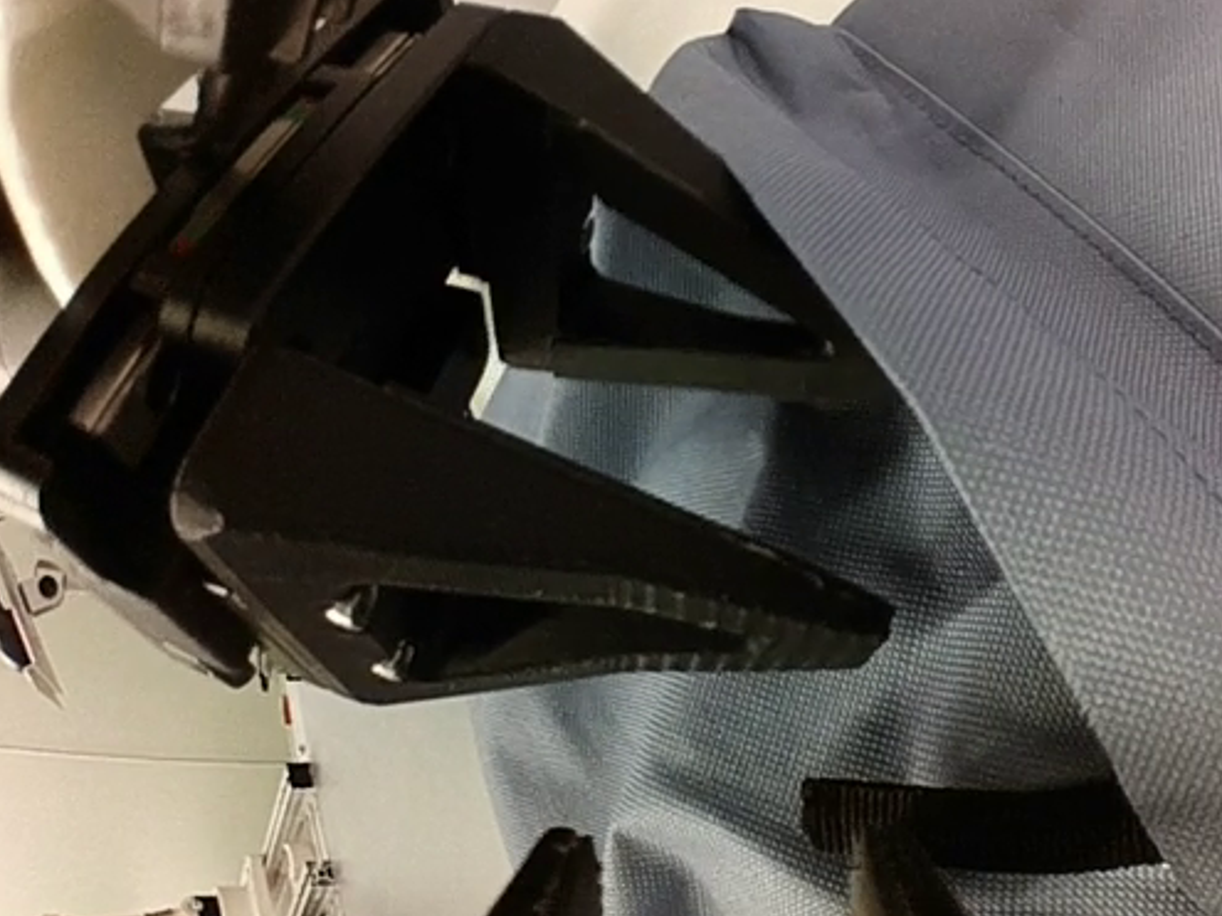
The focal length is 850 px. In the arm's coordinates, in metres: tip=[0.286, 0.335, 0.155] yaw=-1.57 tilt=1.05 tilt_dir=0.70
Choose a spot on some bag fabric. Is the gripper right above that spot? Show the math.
Bag fabric: pixel (1159, 176)
Going straight down, the gripper lands at: (860, 831)
Offset right in the picture ≈ 0.042 m
Offset up in the picture ≈ 0.096 m
Picture right, in the arm's axes = (cos(yaw), sin(yaw)) = (cos(-1.57), sin(-1.57)) = (0.001, -1.000)
Picture up, in the arm's axes = (-sin(yaw), cos(yaw)) = (1.000, 0.001)
Move = offset right × picture right + offset up × picture up = 0.042 × (0.001, -1.000) + 0.096 × (1.000, 0.001) = (0.096, -0.042) m
Goal = tip + move = (0.286, 0.335) + (0.096, -0.042) = (0.382, 0.293) m
Length of the move = √(0.096² + (-0.042)²) = 0.105 m
Lined up (within 0.02 m)? 0.105 ≥ 0.02, so no
